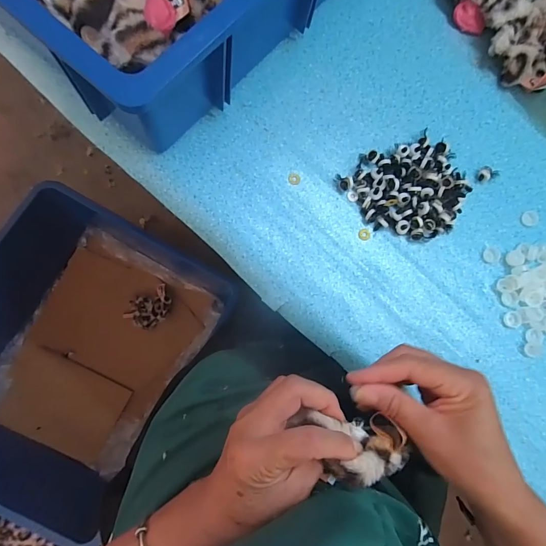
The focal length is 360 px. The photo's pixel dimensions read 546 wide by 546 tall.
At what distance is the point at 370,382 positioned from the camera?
27.1cm

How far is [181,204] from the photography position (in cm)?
35.1

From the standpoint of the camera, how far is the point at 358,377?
0.277 m

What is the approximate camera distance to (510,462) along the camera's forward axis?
243 mm

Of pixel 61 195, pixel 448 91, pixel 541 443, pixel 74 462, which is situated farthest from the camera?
pixel 74 462

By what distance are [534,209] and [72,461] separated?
1.119 meters

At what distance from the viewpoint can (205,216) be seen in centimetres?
34.7

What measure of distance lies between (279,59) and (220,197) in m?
0.163

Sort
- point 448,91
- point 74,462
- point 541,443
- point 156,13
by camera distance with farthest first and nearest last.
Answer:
1. point 74,462
2. point 448,91
3. point 541,443
4. point 156,13

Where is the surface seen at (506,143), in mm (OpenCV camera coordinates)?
(257, -142, 395)

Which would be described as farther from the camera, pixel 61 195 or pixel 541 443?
pixel 61 195

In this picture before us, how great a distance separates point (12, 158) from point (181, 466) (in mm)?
1039

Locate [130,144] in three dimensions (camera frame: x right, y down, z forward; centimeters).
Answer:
(-13.4, -12.2, 34.9)

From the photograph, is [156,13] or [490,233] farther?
[490,233]

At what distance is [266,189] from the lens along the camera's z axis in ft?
1.174

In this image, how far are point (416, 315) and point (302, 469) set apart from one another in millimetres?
186

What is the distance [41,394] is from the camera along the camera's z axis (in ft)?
3.118

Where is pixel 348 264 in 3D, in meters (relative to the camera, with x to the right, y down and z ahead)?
(0.075, -0.008, 0.354)

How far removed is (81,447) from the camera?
3.098 feet

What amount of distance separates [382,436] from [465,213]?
25.2cm

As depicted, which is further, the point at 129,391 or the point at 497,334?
the point at 129,391

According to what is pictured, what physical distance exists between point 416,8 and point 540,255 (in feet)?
1.001

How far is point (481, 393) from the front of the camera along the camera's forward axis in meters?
0.242
